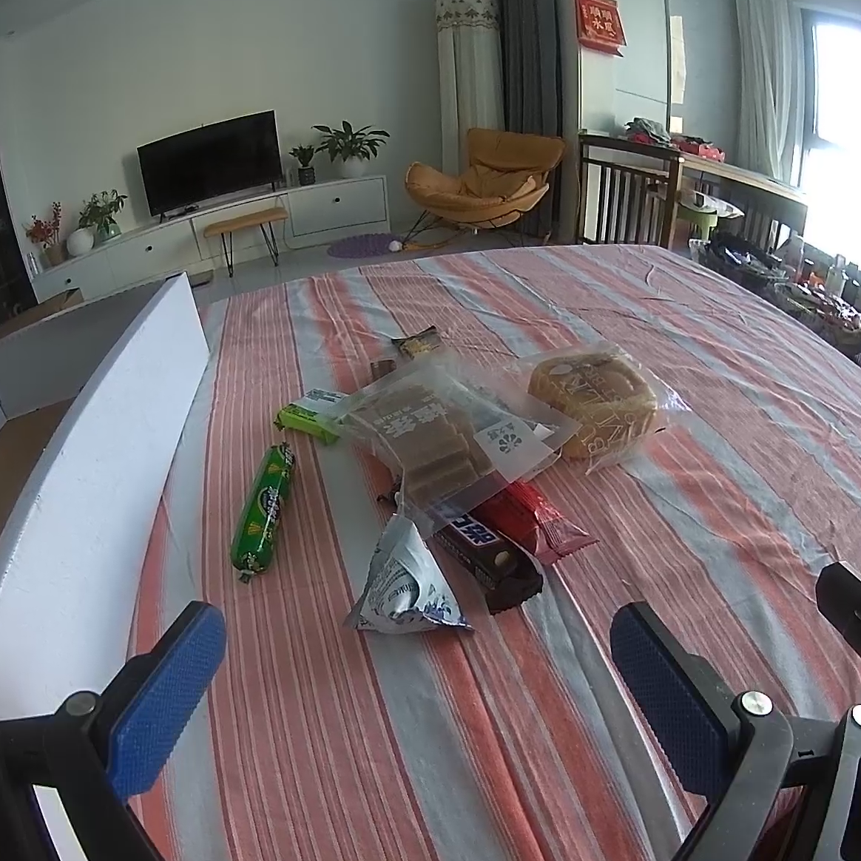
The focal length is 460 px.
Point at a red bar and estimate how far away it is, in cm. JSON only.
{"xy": [532, 517], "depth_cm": 22.1}
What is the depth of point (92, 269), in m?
2.08
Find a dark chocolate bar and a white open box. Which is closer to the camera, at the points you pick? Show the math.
Dark chocolate bar: at (484, 554), depth ≈ 22.0 cm
White open box: at (62, 484), depth ≈ 17.1 cm
Depths: 17.1 < 22.0
Closer to the camera: white open box
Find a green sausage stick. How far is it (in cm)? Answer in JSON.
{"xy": [263, 511], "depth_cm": 24.6}
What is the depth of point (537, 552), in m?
0.21
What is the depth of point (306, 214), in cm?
236.9
